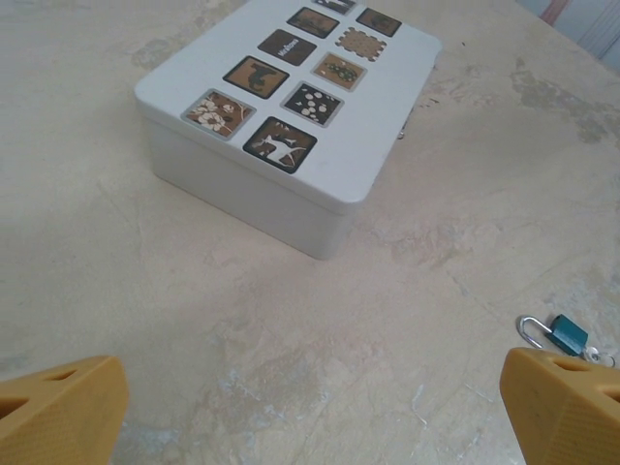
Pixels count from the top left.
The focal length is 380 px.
Question: Find the left/right offset of the padlock at column 567, row 331 relative to the tips of the gripper.
Answer: 209 mm to the right

